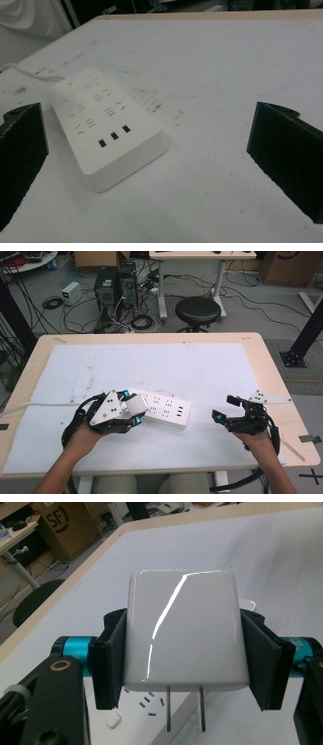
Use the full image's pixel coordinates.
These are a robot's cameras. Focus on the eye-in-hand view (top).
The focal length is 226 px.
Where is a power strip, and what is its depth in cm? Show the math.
Pixel: (110, 127)
Edge pixels: (69, 142), (140, 106)
Apparent size = sqrt((140 - 69)^2 + (142 - 106)^2) = 80 px
Actual size: about 8.6 cm
Distance = focal length * actual size / apparent size = 226 * 8.6 / 80 = 24.3 cm
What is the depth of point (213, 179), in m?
0.194
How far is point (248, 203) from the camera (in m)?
0.171
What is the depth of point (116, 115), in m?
0.251
